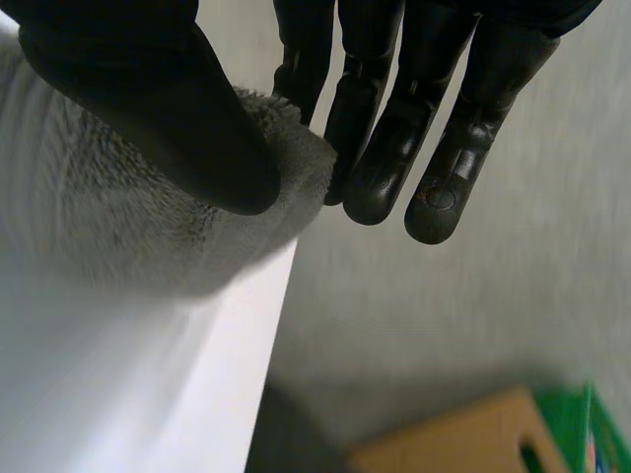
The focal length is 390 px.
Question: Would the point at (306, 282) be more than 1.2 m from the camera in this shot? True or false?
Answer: False

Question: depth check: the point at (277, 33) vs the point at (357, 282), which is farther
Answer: point at (357, 282)

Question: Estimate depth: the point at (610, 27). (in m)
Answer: 0.497

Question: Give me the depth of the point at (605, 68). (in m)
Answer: 0.518

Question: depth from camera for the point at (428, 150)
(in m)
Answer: 0.596

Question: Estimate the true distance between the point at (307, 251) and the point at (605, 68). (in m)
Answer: 0.503

